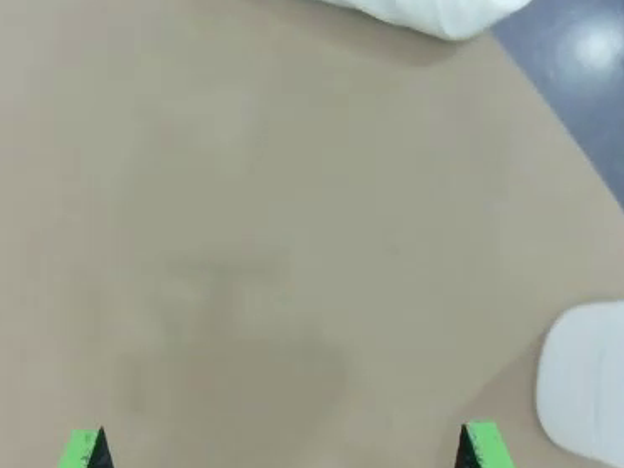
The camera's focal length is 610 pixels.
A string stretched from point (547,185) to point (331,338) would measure 24cm.
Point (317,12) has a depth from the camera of 51cm.
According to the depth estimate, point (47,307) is 44cm from the camera.
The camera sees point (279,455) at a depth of 45cm.
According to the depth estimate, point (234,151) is 48cm from the camera.
